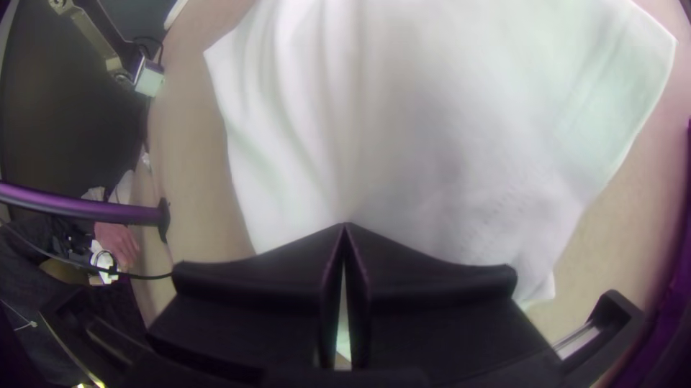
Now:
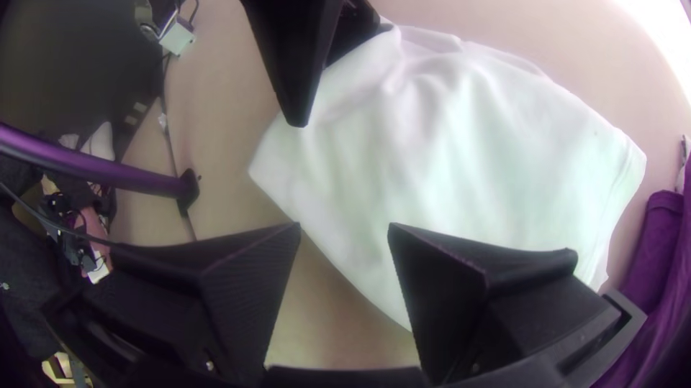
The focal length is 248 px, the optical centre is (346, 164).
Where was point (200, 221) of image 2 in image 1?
[174, 245]
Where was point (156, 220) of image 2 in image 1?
[151, 250]
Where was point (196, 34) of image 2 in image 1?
[166, 74]
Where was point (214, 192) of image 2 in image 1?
[178, 216]
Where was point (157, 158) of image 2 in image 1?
[147, 193]
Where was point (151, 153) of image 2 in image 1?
[143, 190]
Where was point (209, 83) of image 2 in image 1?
[172, 116]
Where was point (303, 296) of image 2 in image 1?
hidden
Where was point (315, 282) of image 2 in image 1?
hidden
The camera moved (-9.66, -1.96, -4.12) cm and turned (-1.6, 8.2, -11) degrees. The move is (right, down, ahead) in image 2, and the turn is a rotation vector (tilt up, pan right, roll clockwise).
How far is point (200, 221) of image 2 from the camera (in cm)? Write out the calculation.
In image 1: (174, 245)
Lens distortion: too large to triangulate
Estimated depth: about 26.5 cm
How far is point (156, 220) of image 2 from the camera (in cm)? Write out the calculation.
In image 1: (151, 250)
Lens distortion: too large to triangulate
Estimated depth: about 30.2 cm
